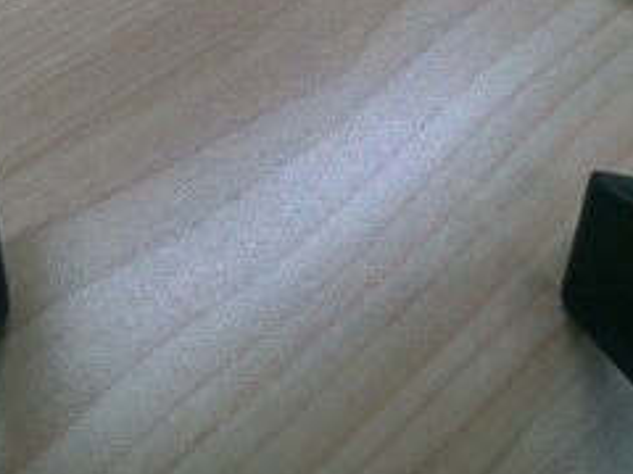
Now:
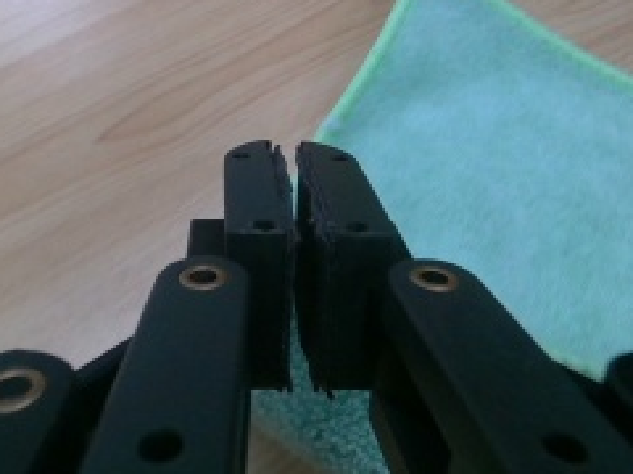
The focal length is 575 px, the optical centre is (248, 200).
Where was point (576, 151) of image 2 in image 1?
out of view
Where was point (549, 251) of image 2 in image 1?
out of view
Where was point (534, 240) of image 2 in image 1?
out of view
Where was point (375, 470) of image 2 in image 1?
out of view
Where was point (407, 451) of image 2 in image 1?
on the gripper
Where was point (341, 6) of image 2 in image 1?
out of view
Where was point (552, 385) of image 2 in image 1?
on the gripper
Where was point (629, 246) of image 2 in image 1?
out of view
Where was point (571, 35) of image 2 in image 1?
out of view
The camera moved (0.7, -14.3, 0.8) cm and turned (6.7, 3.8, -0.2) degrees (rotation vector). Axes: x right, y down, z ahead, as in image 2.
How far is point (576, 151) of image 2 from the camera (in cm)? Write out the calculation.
In image 1: out of view, so can't triangulate
Estimated depth ≈ 20.3 cm
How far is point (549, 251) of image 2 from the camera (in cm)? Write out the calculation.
In image 1: out of view, so can't triangulate
Estimated depth ≈ 18.2 cm
